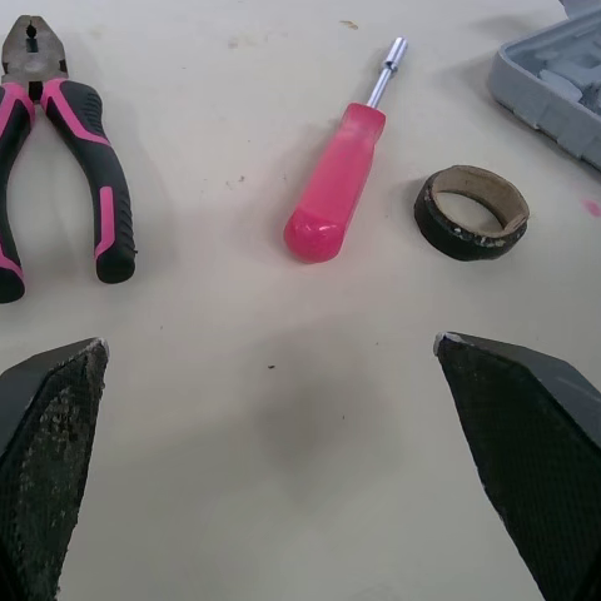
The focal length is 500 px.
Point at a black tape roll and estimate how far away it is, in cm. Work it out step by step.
Location: (487, 188)
Endpoints: (423, 185), (516, 241)
Span in pixels = sqrt((516 - 423)**2 + (241 - 185)**2) = 109 px
Real span ~ 4.0 cm
Distance = focal length * real span / span in pixels = 500 * 4.0 / 109 = 18.3 cm
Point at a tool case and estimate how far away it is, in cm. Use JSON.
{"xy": [582, 53], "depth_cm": 27.5}
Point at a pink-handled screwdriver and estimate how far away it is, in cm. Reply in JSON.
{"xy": [316, 228], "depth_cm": 17.3}
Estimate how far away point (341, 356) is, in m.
0.158
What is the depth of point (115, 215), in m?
0.161
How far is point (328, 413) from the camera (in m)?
0.146
